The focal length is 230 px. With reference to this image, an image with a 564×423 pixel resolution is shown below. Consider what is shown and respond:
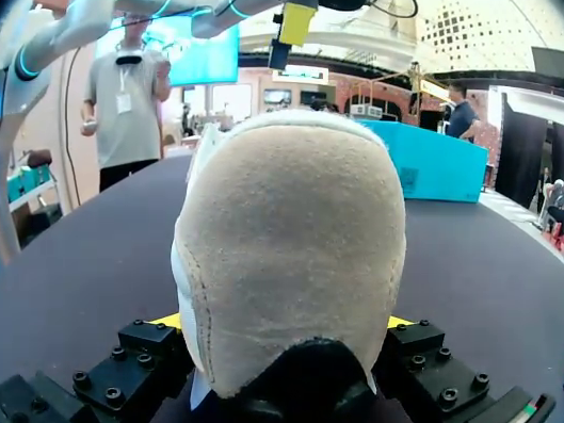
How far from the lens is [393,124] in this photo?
1.131 ft

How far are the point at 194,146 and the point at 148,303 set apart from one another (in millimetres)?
2547

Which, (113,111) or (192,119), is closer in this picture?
(113,111)

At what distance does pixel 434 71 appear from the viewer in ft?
14.039

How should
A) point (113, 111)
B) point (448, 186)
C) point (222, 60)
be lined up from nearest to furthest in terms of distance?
1. point (448, 186)
2. point (113, 111)
3. point (222, 60)

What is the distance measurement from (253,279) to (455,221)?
15.25 inches

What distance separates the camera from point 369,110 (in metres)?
4.570

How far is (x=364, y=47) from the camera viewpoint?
15.711ft

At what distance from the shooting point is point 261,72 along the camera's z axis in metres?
5.339

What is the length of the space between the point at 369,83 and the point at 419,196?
6.464 metres

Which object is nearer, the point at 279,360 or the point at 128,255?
the point at 279,360

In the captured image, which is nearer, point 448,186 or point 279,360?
point 279,360

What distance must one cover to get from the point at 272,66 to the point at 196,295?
269 millimetres

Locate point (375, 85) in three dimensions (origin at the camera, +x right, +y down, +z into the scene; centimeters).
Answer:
(258.5, -356.3, 518.0)

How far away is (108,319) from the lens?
0.384 feet

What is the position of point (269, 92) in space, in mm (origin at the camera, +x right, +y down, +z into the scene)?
(-345, -3265, 5511)

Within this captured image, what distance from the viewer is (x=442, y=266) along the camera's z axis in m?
0.186

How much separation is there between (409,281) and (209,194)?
0.187m

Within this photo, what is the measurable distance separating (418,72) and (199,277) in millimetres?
6624

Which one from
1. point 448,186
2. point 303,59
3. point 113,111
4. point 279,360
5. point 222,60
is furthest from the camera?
point 303,59

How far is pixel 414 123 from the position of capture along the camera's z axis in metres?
4.628

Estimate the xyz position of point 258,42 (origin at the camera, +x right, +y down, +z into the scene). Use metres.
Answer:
(-0.638, -4.704, 4.884)

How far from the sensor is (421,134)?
1.101ft
